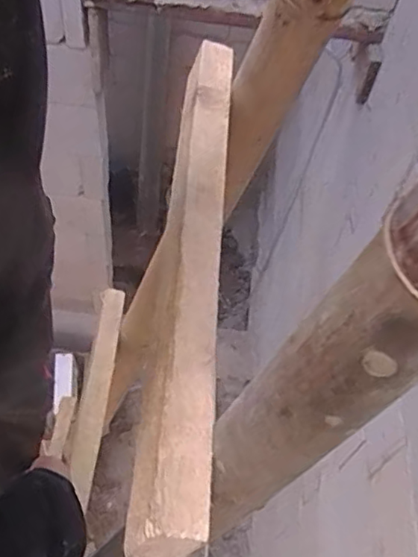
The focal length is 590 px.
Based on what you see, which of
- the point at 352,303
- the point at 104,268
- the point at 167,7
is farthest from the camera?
the point at 104,268

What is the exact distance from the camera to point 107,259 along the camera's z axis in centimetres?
233.2

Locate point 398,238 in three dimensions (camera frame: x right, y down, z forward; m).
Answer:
(0.068, -0.014, 0.211)

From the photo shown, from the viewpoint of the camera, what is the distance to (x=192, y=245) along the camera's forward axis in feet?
1.438

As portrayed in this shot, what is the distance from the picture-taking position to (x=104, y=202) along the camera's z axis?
6.675ft

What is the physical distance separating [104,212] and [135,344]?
1.268m

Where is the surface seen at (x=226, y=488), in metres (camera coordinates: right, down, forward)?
(0.010, 0.123, 0.354)

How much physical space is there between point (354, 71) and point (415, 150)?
543mm

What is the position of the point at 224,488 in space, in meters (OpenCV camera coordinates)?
(0.009, 0.124, 0.357)

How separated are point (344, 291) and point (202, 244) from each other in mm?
210

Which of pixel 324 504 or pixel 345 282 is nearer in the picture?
pixel 345 282

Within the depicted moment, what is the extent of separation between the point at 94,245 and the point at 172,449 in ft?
6.141

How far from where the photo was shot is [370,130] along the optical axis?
1392 mm

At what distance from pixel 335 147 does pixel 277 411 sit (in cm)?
150.3

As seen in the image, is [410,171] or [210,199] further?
[410,171]

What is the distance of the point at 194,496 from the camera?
337mm

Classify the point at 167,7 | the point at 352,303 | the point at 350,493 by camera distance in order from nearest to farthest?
the point at 352,303 < the point at 350,493 < the point at 167,7

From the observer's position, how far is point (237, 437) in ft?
1.067

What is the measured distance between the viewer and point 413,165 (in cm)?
109.2

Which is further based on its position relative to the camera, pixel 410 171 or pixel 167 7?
pixel 167 7

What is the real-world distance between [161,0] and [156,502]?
4.222 ft

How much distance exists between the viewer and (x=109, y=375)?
872 millimetres

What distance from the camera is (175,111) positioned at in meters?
2.821
